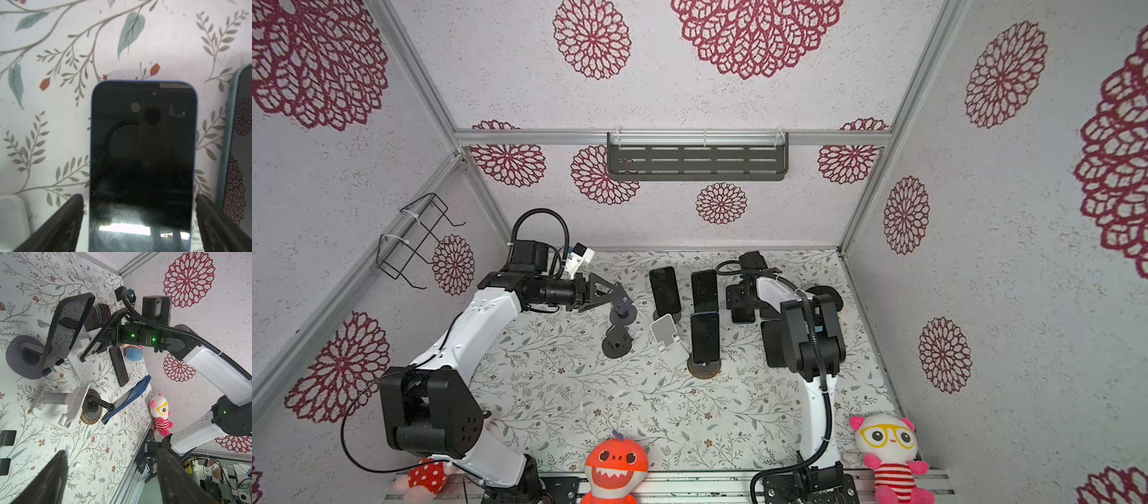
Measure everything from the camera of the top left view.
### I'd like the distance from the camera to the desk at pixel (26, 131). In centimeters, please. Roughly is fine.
12 cm

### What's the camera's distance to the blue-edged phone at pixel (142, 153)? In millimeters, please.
96 mm

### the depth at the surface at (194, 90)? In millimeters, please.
87 mm

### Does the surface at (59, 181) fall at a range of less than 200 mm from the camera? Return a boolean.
true

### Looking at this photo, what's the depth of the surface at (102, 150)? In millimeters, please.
101 mm

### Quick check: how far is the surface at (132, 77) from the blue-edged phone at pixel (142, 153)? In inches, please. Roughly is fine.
2 in

